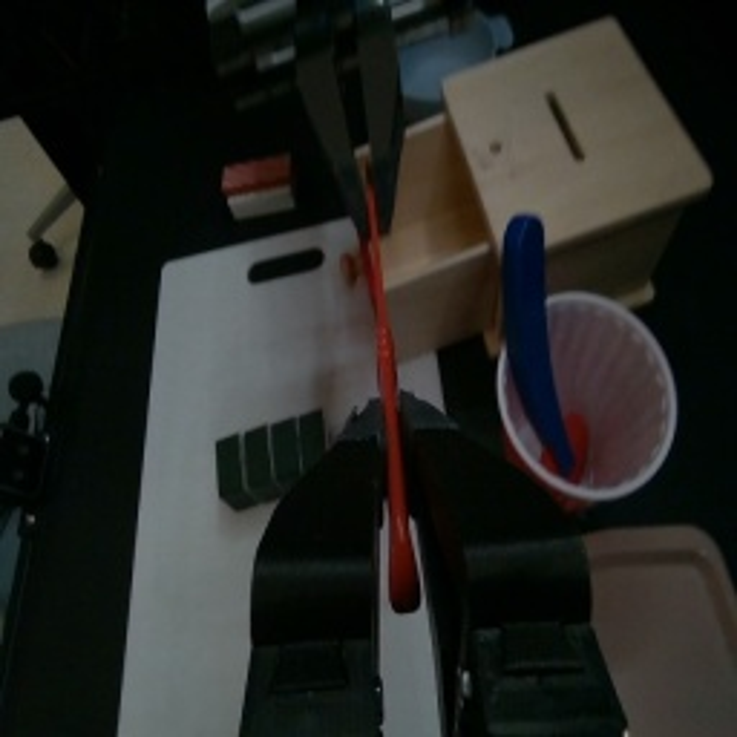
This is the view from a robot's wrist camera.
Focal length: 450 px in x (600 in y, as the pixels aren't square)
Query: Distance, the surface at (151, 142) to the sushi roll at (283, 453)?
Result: 31.5 cm
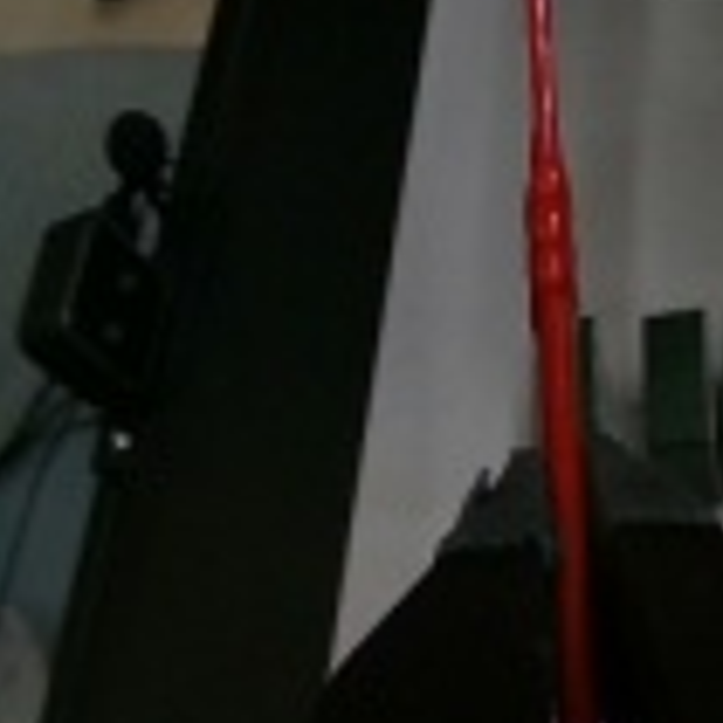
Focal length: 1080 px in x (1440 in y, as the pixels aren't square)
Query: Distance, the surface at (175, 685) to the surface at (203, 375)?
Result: 8.9 cm
